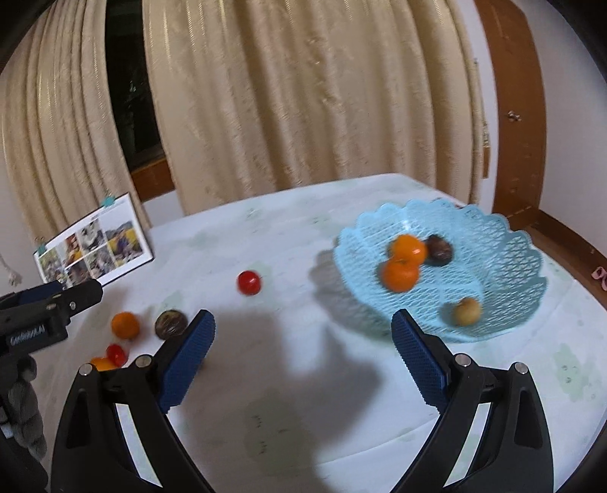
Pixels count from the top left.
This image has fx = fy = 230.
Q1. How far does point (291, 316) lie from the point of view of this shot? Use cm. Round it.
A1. About 22 cm from the camera.

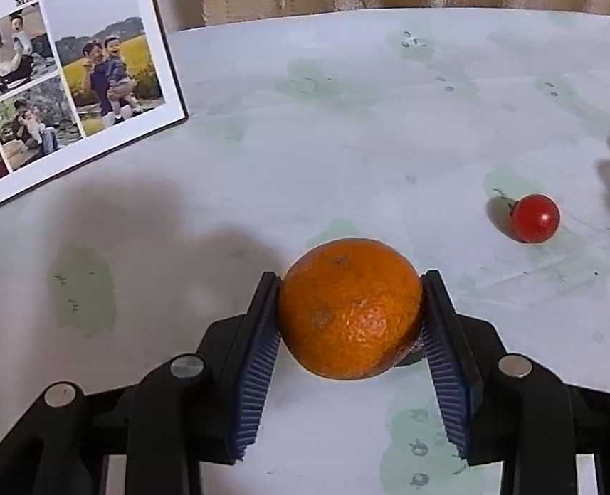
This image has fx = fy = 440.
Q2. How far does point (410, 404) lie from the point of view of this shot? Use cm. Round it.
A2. About 19 cm from the camera.

